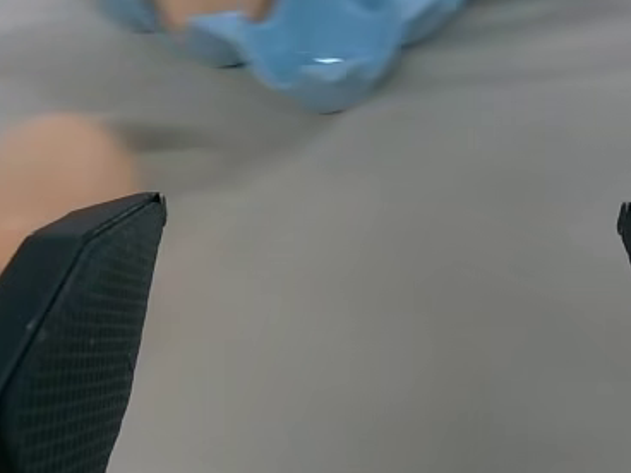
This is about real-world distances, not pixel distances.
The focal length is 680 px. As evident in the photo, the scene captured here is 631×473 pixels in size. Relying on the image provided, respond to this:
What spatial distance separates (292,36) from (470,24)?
0.262 feet

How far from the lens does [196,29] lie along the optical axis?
0.715ft

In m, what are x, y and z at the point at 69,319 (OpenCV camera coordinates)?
(-0.024, 0.008, 0.069)

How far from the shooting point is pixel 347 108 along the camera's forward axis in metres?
0.226

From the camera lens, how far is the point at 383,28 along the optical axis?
0.224 m

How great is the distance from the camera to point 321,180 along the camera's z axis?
201 millimetres

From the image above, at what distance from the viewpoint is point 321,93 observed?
0.712 ft

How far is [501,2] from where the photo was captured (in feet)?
0.898

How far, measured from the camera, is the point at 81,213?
89 mm

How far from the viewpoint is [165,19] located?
23.4 cm

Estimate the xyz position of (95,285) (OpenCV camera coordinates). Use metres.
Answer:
(-0.024, 0.005, 0.076)

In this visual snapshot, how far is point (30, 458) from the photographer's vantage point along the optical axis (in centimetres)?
6.3

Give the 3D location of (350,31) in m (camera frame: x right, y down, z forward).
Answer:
(0.012, -0.070, 0.224)
